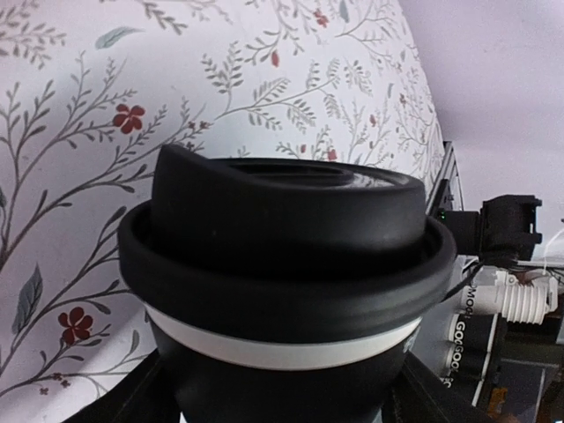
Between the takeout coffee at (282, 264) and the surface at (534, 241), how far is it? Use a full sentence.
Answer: The actual distance between the surface at (534, 241) and the takeout coffee at (282, 264) is close to 36.5 cm.
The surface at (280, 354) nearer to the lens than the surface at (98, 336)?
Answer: Yep.
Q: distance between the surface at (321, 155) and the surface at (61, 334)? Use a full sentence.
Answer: The vector from the surface at (321, 155) to the surface at (61, 334) has a length of 18.4 cm.
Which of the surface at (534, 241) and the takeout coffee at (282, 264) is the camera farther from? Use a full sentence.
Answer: Checking the surface at (534, 241) against the takeout coffee at (282, 264), the farther from the camera turns out to be the surface at (534, 241).
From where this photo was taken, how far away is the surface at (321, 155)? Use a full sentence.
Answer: The surface at (321, 155) is at a depth of 20.4 cm.
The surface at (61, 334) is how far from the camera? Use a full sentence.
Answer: The distance between the lens and the surface at (61, 334) is 8.9 cm.
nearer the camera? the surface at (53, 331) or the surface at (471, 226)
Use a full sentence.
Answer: For the surface at (53, 331) versus the surface at (471, 226), closer to the camera is the surface at (53, 331).
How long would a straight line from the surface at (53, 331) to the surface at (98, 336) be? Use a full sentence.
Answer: Taking depth into account, the surface at (53, 331) and the surface at (98, 336) are 1.9 cm apart.
